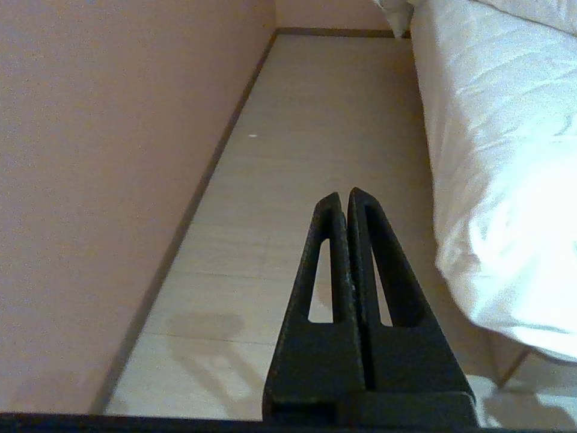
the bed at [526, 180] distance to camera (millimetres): 517
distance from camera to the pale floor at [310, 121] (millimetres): 1667
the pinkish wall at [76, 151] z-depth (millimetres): 749
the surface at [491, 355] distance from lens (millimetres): 886
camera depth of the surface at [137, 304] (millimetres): 997
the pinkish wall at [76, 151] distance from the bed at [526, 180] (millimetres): 753
